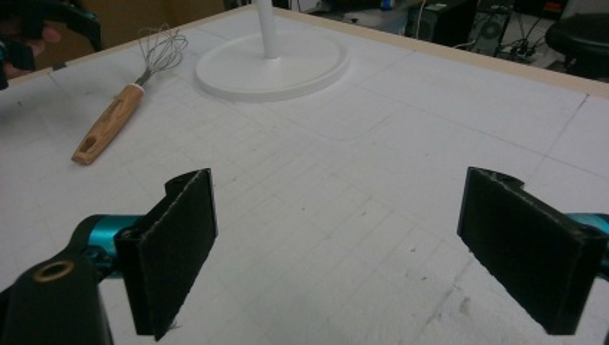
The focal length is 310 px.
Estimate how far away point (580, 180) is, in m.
0.233
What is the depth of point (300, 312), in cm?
17.7
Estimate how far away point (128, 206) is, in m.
0.252
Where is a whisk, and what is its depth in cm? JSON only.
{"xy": [164, 43], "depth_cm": 54.1}
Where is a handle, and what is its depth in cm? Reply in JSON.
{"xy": [111, 122], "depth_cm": 32.5}
